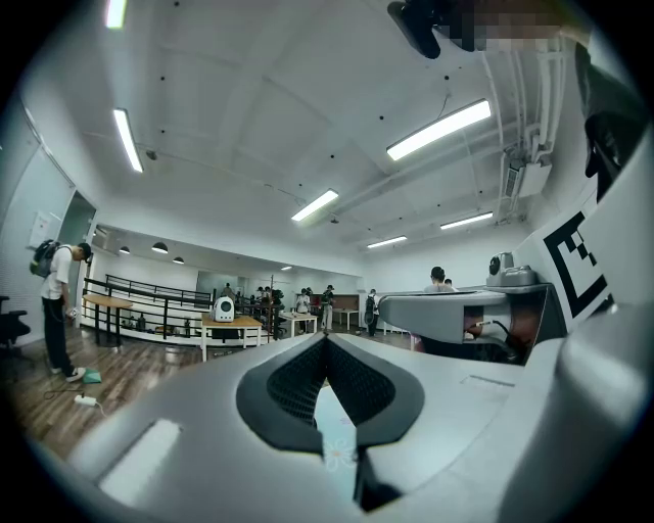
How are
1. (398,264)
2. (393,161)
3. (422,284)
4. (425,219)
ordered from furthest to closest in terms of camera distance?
(398,264) → (422,284) → (425,219) → (393,161)

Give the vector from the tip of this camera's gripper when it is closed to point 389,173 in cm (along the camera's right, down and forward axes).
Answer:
(116.7, -167.9, 246.9)

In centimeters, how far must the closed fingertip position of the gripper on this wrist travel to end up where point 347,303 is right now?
623.6

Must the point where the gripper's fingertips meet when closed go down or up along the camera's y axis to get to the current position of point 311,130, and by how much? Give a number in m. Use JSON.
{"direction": "up", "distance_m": 1.964}

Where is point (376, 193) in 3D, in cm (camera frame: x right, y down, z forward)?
(106.1, -142.2, 311.6)

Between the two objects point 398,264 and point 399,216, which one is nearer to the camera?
point 399,216

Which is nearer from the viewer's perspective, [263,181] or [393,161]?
[393,161]

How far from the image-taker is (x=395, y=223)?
4067mm

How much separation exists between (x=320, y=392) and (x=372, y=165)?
10.312 ft

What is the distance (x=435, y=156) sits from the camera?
2026mm

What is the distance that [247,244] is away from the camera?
3378 millimetres

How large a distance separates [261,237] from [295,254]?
105.5 cm

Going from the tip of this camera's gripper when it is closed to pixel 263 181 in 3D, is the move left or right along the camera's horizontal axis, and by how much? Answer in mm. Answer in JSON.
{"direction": "left", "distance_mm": 1368}

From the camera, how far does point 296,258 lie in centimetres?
421.3

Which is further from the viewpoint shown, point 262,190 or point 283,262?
point 283,262

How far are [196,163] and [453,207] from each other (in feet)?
18.861

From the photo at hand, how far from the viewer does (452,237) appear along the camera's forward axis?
12.851ft

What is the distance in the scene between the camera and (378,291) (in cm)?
534.0

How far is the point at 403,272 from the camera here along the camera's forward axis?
15.936 feet

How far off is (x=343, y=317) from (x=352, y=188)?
197.99 inches

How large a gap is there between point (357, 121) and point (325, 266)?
383.4 centimetres

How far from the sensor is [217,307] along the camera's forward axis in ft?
6.594

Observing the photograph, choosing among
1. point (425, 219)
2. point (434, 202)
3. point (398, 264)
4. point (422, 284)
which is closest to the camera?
point (434, 202)

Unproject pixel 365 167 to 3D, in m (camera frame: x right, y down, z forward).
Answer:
(0.686, -1.683, 2.530)

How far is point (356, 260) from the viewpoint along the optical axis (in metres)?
5.832

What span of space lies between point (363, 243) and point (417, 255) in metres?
1.912

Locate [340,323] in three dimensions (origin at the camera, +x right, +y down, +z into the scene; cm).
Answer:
(54.9, 273.3, 618.9)
